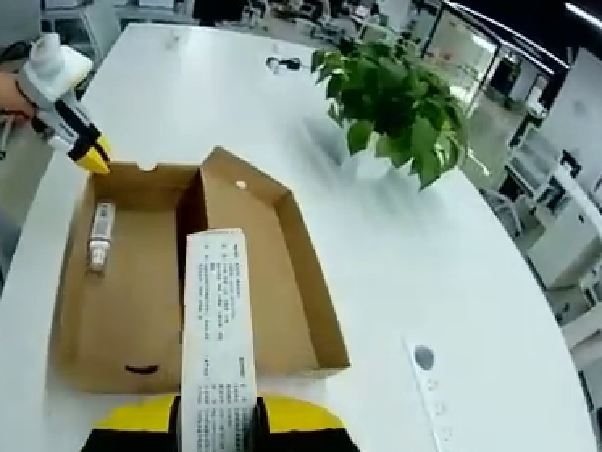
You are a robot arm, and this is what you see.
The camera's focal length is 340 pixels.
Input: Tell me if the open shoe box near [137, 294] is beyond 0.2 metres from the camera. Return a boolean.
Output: true
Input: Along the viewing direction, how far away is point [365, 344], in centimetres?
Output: roughly 45.8 centimetres
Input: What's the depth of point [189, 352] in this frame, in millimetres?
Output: roughly 111 millimetres
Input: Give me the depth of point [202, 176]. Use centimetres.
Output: roughly 44.6 centimetres
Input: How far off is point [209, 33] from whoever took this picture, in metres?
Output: roughly 1.393 metres
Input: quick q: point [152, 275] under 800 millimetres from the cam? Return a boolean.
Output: true
